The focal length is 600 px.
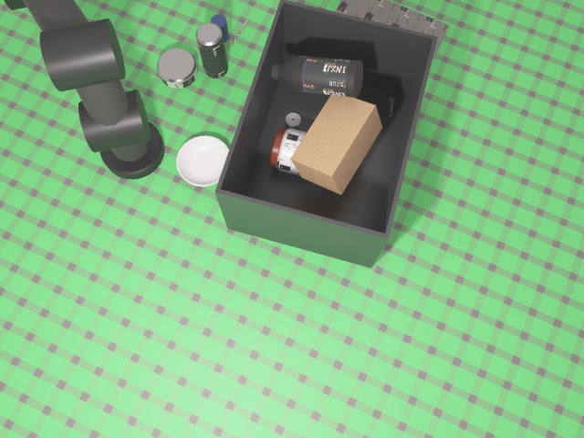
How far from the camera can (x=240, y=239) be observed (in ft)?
3.954

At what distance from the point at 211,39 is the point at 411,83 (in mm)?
423

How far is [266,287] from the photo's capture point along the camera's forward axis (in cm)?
117.6

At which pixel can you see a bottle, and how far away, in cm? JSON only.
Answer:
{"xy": [321, 76], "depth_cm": 106.7}

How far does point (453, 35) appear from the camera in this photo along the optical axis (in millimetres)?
1350

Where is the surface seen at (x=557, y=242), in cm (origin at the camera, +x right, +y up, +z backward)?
(53.6, -4.7, -120.6)

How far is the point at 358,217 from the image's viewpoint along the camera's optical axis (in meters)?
1.217

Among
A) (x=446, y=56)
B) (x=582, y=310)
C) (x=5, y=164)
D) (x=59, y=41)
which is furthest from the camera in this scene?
(x=446, y=56)

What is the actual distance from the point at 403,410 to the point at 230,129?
0.667 meters

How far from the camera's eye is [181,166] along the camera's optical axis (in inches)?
48.46

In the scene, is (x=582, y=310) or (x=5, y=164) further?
(x=5, y=164)

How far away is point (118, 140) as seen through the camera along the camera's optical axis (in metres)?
1.101

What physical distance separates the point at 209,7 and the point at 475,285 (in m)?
0.850

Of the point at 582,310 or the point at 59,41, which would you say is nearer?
the point at 59,41

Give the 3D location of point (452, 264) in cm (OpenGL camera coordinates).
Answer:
(32.0, -9.0, -119.2)

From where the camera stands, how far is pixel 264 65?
1.091 metres

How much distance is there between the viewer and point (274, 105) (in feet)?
4.238

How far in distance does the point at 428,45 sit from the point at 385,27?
8.8 cm
